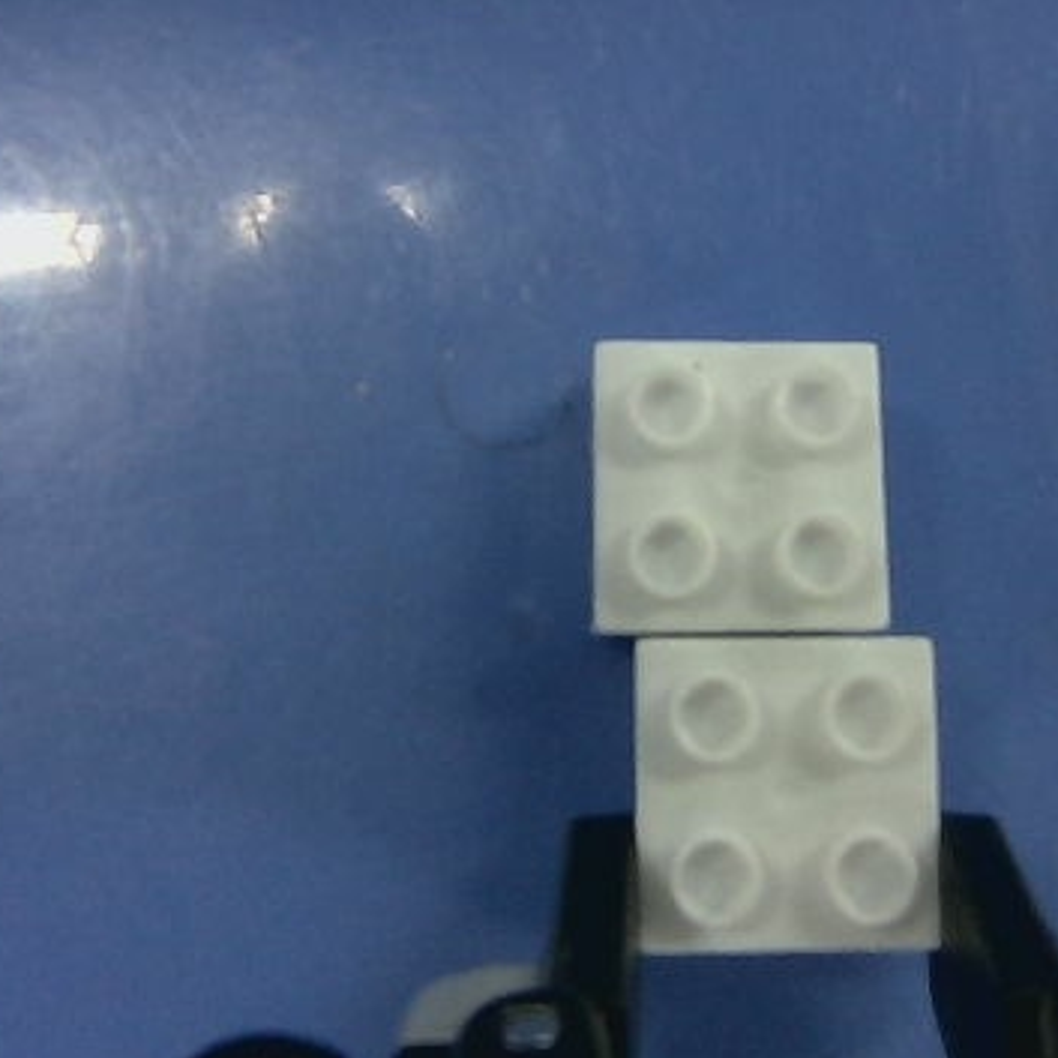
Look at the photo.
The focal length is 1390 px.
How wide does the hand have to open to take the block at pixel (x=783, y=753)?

3.1 centimetres

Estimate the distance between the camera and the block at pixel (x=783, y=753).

14.3 centimetres

